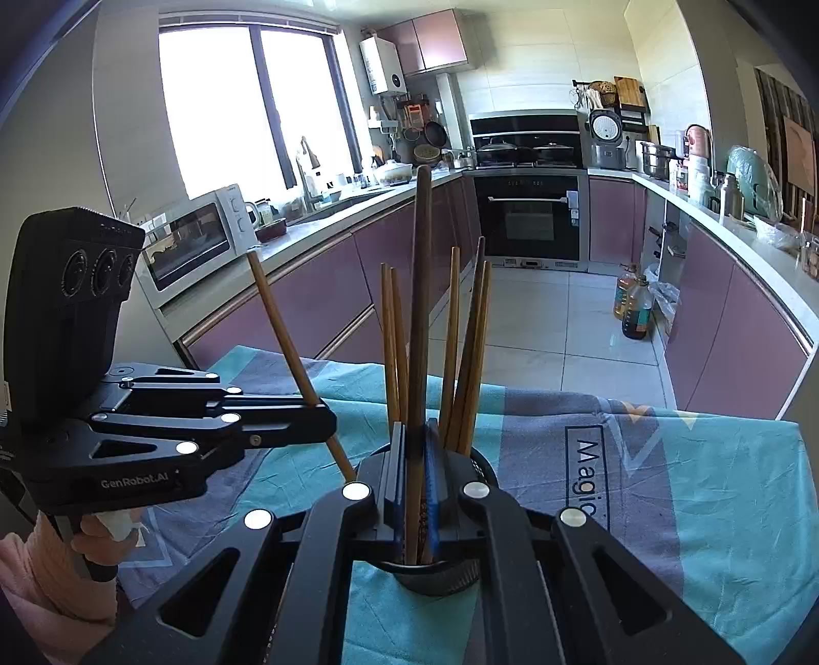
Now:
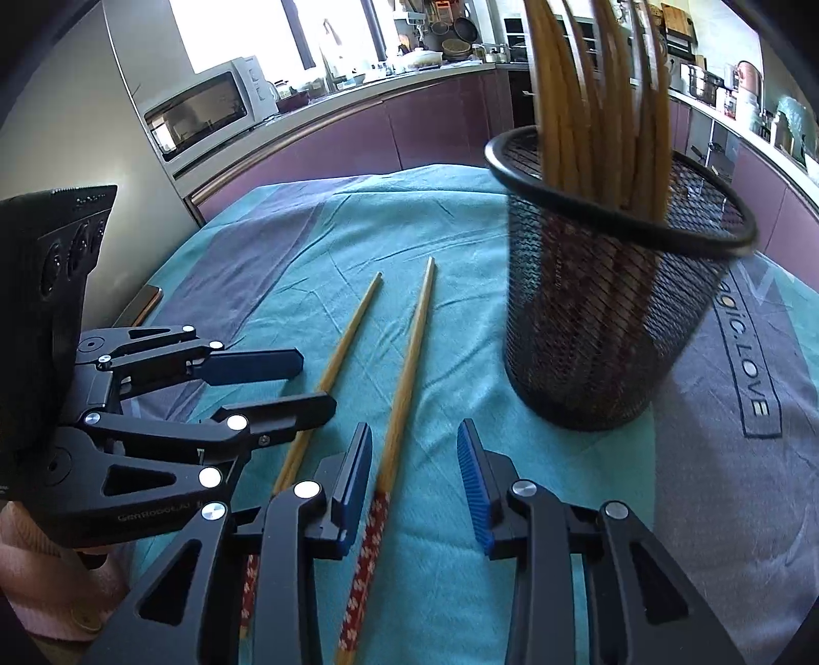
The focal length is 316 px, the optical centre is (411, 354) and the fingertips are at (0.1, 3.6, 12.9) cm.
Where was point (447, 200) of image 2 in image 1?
[371, 416]
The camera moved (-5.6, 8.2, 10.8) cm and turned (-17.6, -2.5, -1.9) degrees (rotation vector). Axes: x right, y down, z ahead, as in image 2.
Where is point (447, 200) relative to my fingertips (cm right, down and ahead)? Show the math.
In image 1: (371, 416)
Lens distortion: too large to triangulate
Depth ≈ 22.7 cm
Right of the camera ≈ 2.8 cm
Down from the camera ≈ -12.1 cm
From the fingertips = (right, down, depth) − fingertips = (2.8, -12.1, 22.7) − (0.1, 3.6, 12.9) = (2.7, -15.7, 9.8) cm
Would closing now pinch that exact spot? no
